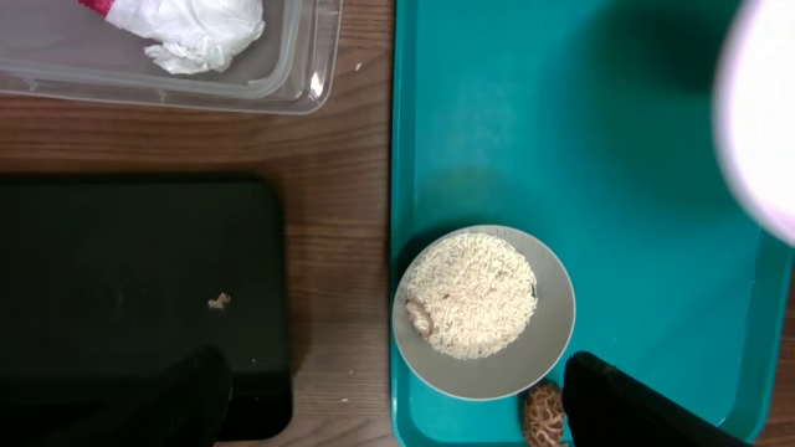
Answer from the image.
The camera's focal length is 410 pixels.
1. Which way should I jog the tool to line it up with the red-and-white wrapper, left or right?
Left
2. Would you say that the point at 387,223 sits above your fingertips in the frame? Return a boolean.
True
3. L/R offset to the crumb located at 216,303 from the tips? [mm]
Left: 135 mm
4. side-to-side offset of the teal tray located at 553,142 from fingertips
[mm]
Right: 112 mm
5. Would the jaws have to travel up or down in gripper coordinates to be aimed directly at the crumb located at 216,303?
Down
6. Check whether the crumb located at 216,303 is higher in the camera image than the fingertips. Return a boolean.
True
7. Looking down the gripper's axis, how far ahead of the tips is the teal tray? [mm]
219 mm
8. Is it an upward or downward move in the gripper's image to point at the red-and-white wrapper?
Up
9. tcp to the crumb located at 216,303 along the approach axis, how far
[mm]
170 mm
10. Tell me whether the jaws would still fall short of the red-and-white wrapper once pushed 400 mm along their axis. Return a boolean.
False
